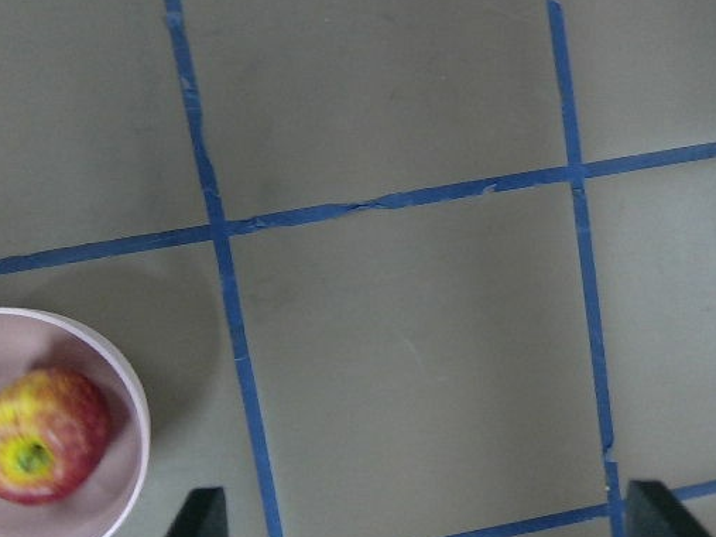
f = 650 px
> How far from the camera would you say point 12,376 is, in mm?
417 millimetres
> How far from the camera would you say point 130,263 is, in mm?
414 millimetres
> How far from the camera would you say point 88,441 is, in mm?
374 millimetres
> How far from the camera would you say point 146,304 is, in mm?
418 millimetres
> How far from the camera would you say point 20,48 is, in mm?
393 millimetres
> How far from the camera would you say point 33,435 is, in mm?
362 millimetres
